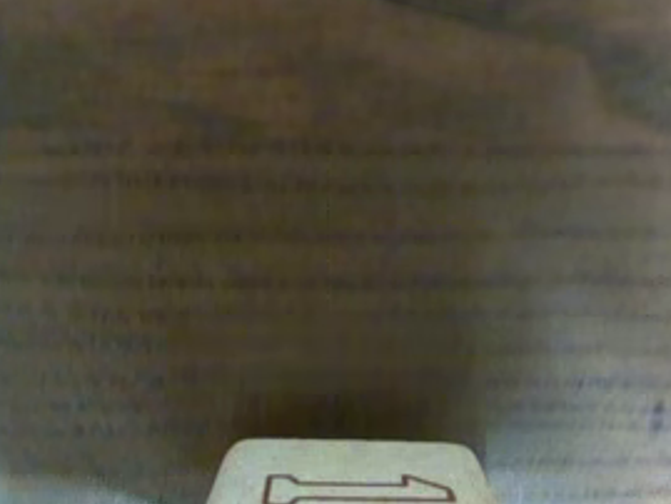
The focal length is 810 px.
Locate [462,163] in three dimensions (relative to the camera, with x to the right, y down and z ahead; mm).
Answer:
(15, -11, 99)

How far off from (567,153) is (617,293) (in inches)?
0.78

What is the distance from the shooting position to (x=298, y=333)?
0.10 metres

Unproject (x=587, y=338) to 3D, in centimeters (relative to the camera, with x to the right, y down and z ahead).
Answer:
(3.3, 1.1, 10.6)

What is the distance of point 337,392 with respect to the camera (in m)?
0.10

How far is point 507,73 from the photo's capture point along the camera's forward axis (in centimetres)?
9.7

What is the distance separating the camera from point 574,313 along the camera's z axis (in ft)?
0.34

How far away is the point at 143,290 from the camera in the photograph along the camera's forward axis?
9.7cm

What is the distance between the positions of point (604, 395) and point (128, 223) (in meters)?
0.07

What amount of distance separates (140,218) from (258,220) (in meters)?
0.01

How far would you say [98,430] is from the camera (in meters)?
0.10

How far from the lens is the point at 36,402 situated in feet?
0.32

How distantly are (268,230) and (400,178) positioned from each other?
0.02 m

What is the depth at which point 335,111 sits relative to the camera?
0.10m

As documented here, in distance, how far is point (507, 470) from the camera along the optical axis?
10.9cm

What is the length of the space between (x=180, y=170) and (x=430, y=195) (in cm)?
3.0

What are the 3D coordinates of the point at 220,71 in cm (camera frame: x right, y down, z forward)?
(-1.3, -2.0, 9.3)

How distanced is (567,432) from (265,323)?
0.04 m
